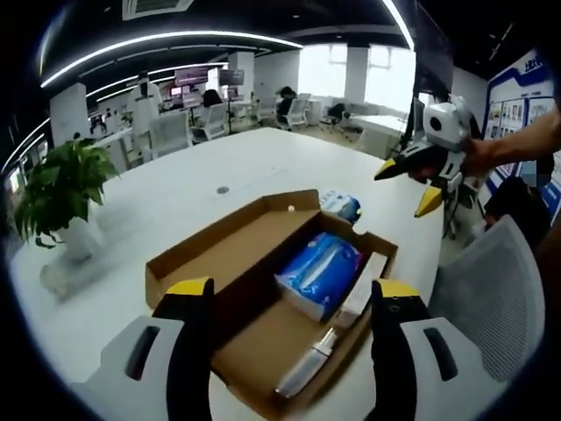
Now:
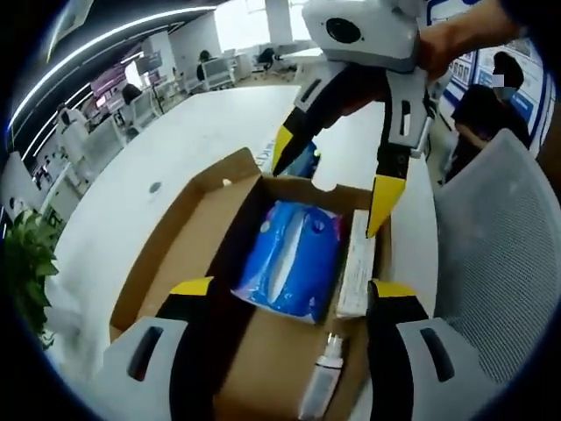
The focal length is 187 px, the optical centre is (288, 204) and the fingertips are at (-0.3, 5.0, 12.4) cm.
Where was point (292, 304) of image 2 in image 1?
[315, 293]
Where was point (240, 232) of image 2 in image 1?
[291, 243]
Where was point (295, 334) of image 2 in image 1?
[300, 324]
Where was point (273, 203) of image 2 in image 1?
[320, 232]
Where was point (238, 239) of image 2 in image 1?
[289, 246]
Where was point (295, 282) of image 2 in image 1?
[322, 281]
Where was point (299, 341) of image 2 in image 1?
[303, 329]
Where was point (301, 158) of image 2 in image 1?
[349, 209]
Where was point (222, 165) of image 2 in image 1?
[292, 195]
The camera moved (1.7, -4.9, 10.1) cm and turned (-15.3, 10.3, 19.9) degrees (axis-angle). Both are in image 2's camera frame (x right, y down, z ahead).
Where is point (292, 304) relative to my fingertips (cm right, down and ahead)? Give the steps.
Match in image 1: (315, 293)
Lens distortion: small
Without the rotation = (315, 293) rotated by (15.3, -10.3, -19.9) degrees = (299, 230)
Parallax in y = 230 - 304 = -74 px
Pixels from centre = 230 - 204 = 26 px
Depth = (focal length × move down - pixels from centre × move ahead) / parallax = (187 × (-4.9) - 26 × 10.1) / (-74) = (-916.3 - 262.6) / (-74) = -1178.9 / (-74) = 15.9 cm
Right of the camera ≈ 0.4 cm
Down from the camera ≈ 9.5 cm
Offset = (right, down, depth) - fingertips = (0.4, 9.5, 15.9) - (-0.3, 5.0, 12.4) = (0.7, 4.5, 3.5) cm
Would closing now pinch that exact spot? no
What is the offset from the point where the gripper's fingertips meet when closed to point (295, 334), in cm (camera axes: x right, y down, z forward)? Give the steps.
Match in image 1: (300, 324)
Lens distortion: too large to triangulate
Estimated depth ≈ 17.7 cm
Right of the camera ≈ 0.9 cm
Down from the camera ≈ 15.1 cm
Offset = (right, down, depth) - fingertips = (0.9, 15.1, 17.7) - (-0.3, 5.0, 12.4) = (1.2, 10.1, 5.3) cm
Would closing now pinch that exact spot? no
